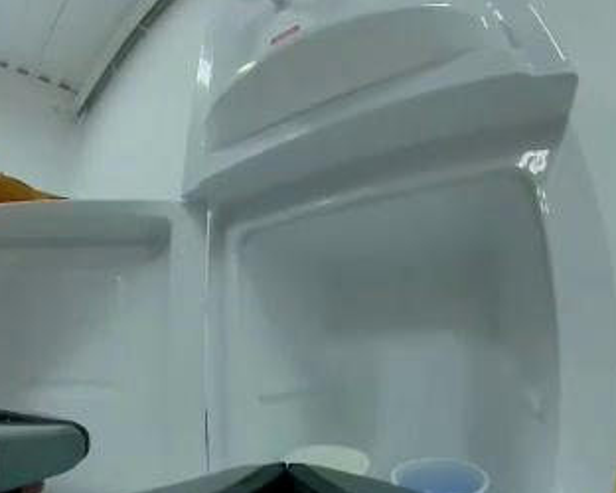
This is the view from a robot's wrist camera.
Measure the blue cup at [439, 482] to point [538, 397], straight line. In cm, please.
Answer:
Straight-line distance, the blue cup at [439, 482] to point [538, 397]: 10.5 cm.
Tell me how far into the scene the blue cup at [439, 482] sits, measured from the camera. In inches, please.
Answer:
From the viewpoint of this photo, the blue cup at [439, 482] is 6.9 in away.
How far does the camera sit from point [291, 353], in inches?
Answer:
The distance from the camera to point [291, 353] is 11.1 in.
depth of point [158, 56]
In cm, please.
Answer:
Point [158, 56] appears at a camera distance of 173.4 cm.
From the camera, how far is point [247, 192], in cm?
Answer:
Point [247, 192] appears at a camera distance of 24.9 cm.
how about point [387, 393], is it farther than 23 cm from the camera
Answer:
Yes
